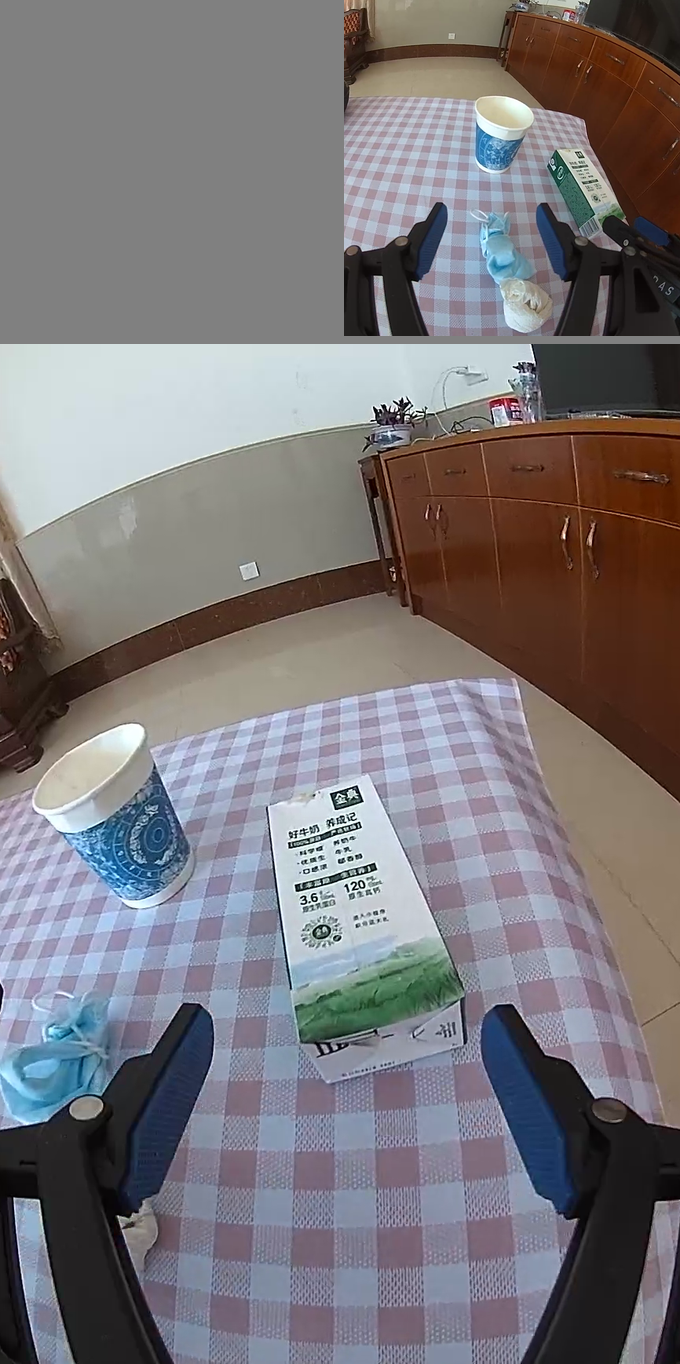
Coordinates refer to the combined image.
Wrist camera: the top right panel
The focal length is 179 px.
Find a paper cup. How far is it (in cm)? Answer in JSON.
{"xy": [499, 134], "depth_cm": 18.2}
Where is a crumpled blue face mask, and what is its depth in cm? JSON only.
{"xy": [502, 249], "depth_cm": 12.7}
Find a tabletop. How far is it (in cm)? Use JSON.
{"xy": [349, 166], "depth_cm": 20.4}
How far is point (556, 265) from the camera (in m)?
0.071
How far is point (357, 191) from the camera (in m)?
0.181
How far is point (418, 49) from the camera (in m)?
1.872
